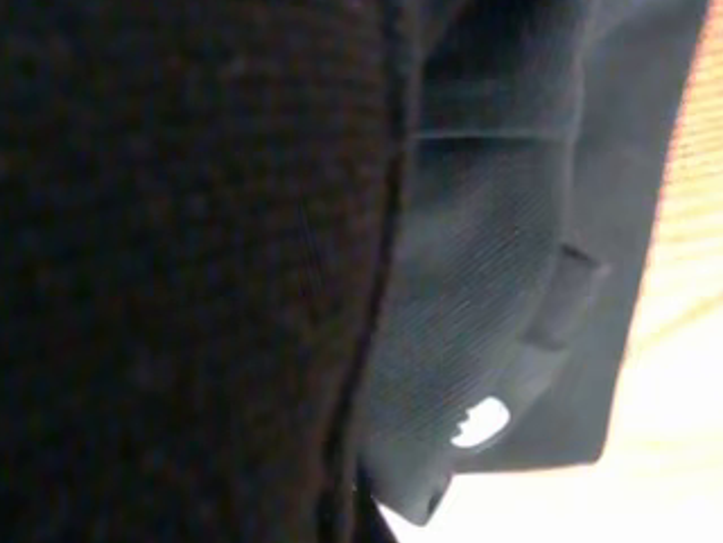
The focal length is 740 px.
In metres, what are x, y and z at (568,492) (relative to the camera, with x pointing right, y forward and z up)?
(0.087, 0.320, -0.094)

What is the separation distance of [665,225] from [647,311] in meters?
0.035

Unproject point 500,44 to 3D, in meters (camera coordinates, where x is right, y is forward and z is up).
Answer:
(0.032, 0.176, 0.054)

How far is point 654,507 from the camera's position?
336 millimetres

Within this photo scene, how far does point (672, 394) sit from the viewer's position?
31.4cm

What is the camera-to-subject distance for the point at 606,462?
1.045 feet

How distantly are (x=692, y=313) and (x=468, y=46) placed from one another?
0.585 ft

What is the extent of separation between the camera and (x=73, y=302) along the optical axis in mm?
45

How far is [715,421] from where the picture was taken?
0.326 meters

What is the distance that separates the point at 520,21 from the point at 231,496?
0.494 feet

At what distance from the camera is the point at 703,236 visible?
0.946ft

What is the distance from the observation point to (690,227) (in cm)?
28.5

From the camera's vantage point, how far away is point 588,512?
32.8 centimetres

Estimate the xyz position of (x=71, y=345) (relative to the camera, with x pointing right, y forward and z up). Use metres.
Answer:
(-0.018, 0.045, -0.005)

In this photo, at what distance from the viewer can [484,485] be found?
12.09 inches
